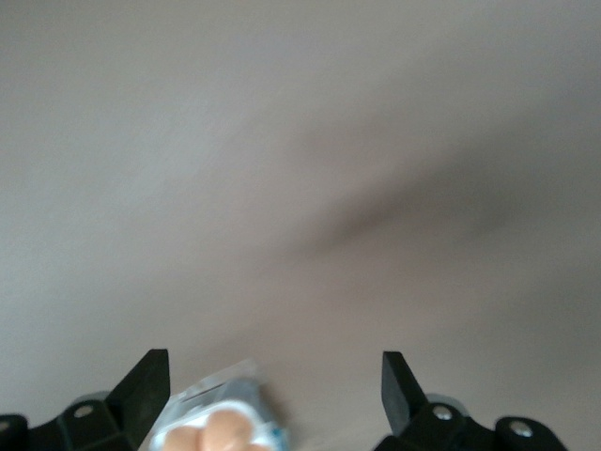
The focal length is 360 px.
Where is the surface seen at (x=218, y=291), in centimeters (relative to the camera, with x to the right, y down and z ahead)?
(-7.4, 5.6, 31.7)

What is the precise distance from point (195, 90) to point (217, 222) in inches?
4.04

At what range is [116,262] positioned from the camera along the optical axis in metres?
0.314

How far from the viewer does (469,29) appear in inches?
9.90

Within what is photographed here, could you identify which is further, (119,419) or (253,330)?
(253,330)

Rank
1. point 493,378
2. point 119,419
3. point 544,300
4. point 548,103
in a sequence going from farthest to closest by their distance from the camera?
point 493,378 → point 544,300 → point 548,103 → point 119,419

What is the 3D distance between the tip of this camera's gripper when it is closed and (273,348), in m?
0.174

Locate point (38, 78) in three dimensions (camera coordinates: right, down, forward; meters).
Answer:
(-0.202, -0.114, 0.276)

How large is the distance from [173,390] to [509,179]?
1.155 feet

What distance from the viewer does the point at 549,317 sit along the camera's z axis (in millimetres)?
307

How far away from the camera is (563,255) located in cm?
29.2

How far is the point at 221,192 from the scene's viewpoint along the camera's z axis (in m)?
0.292

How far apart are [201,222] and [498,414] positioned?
0.323m

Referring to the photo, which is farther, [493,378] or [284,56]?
[493,378]

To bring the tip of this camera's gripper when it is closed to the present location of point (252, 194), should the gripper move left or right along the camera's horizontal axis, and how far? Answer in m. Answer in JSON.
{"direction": "left", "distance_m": 0.030}

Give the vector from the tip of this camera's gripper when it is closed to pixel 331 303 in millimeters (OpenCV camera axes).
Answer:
(35, 7, 151)

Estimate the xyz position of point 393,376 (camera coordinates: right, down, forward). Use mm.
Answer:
(32, 52, 127)

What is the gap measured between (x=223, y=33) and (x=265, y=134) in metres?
0.077

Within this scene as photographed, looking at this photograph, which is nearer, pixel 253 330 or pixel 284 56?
pixel 284 56

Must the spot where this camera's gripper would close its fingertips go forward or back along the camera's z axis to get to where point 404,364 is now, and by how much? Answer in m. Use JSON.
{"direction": "back", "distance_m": 0.030}

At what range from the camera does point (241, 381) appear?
34.2cm

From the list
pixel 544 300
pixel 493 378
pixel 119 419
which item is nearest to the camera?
pixel 119 419

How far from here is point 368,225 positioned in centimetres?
29.3

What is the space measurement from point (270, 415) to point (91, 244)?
228mm

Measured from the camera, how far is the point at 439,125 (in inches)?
10.62

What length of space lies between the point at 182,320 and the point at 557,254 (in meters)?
0.323

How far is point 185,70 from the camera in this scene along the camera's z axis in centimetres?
26.8
